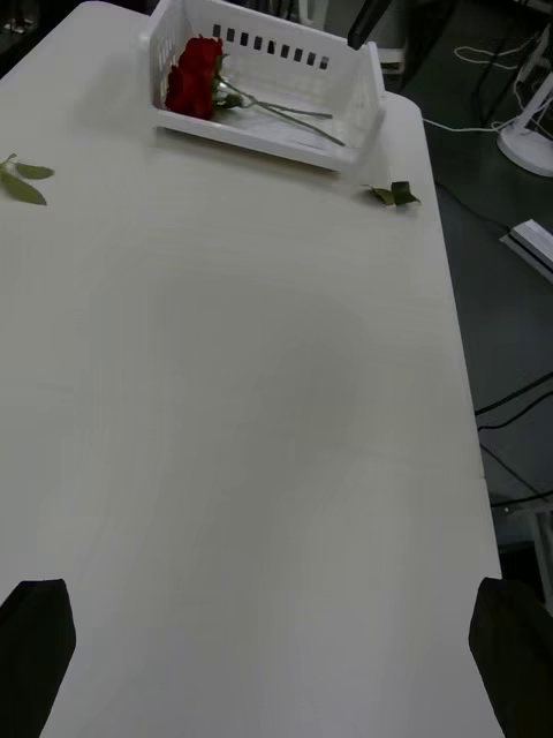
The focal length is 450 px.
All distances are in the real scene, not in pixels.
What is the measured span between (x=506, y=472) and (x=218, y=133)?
53.61 inches

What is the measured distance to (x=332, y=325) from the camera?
1.842 feet

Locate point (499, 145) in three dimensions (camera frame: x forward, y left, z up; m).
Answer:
(2.728, -1.374, 1.364)

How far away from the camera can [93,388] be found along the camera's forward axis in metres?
0.442

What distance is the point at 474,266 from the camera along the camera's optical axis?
202.2cm

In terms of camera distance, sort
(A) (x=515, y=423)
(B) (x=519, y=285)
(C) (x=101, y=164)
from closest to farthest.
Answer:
(C) (x=101, y=164), (A) (x=515, y=423), (B) (x=519, y=285)

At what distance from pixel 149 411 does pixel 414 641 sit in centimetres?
31.5

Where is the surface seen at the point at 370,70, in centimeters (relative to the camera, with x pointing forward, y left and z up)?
(76.1, -16.4, 50.8)

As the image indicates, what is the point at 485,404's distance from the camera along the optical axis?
5.253 ft

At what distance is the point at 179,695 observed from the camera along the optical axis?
32.5 cm

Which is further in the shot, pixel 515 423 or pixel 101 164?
pixel 515 423

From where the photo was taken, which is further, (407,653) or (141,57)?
(141,57)

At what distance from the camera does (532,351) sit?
1.804 meters

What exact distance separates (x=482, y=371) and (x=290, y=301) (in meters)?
1.350

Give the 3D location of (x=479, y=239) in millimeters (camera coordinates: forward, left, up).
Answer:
(2155, -987, 624)

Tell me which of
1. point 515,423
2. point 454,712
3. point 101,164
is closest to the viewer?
point 454,712

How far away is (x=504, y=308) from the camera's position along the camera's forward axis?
1.905m

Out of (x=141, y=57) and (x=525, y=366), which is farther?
(x=525, y=366)

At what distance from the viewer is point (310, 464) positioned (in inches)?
17.77

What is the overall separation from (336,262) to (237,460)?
1.086 feet

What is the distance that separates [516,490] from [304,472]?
129.4 centimetres

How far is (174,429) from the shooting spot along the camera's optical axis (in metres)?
0.438

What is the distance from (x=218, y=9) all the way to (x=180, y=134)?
0.850ft
